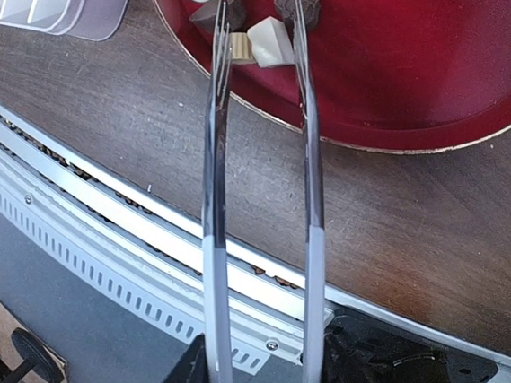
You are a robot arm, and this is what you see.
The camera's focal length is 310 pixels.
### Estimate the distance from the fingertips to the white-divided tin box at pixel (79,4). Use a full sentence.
The white-divided tin box sits 208 mm from the gripper's fingertips.

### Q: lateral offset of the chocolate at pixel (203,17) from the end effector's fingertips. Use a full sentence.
Seen from the wrist camera, the chocolate at pixel (203,17) is offset from the fingertips by 36 mm to the left.

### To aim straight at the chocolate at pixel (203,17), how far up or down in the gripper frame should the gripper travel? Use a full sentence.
To line the gripper up with the chocolate at pixel (203,17) in its own frame, it must move 114 mm up.

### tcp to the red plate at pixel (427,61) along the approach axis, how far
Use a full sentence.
To be level with the red plate, the gripper must still advance 111 mm.

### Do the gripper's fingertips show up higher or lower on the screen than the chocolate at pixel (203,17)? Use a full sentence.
The gripper's fingertips are lower in the image.

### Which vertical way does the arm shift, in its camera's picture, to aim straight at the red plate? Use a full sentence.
For the fingers to point right at the red plate, the wrist-cam view says move up.

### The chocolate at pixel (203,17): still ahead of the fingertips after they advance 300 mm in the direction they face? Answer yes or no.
No

